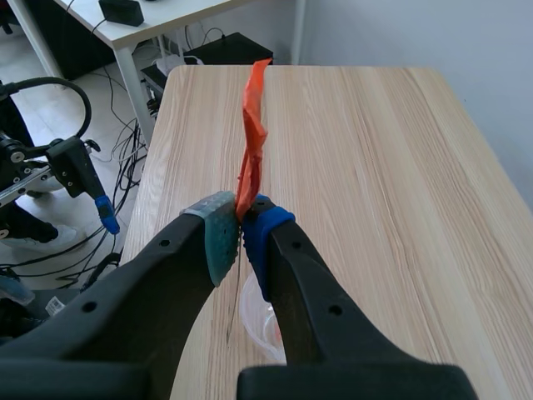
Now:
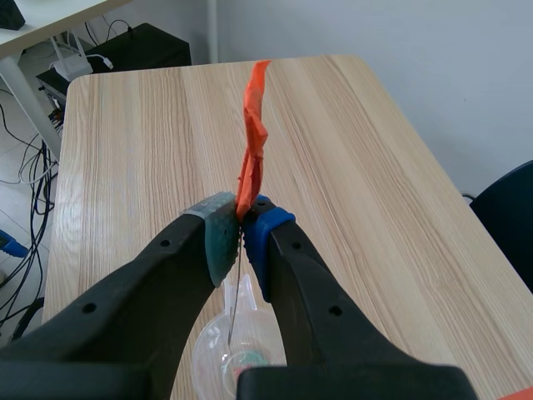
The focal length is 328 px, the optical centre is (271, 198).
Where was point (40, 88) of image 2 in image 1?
[142, 80]
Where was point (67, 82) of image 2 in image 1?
[165, 76]
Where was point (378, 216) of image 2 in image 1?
[435, 217]
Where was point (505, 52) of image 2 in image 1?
out of view
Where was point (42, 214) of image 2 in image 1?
[124, 190]
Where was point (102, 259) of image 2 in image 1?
[176, 213]
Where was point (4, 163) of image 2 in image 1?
[102, 144]
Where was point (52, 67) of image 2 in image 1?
[154, 64]
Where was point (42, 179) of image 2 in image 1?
[129, 159]
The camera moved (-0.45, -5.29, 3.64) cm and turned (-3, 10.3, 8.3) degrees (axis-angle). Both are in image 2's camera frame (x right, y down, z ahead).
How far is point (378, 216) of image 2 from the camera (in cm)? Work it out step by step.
Match in image 1: (435, 217)
Lens distortion: small
With the camera's turn undone = (435, 217) rotated by (3, -10.3, -8.3) degrees = (367, 181)
Parallax in y = 181 − 216 = -35 px
Pixels from centre = 181 − 198 = -17 px
Depth = (focal length × move down − pixels from centre × move ahead) ÷ parallax = (328 × (-5.29) − (-17) × 3.64) ÷ (-35) = (-1735.12 − (-61.88)) ÷ (-35) = -1673.24 ÷ (-35) = 47.8 cm
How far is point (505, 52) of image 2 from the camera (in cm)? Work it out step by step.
Match in image 1: out of view, so can't triangulate
Depth by eye ≈ 69.7 cm
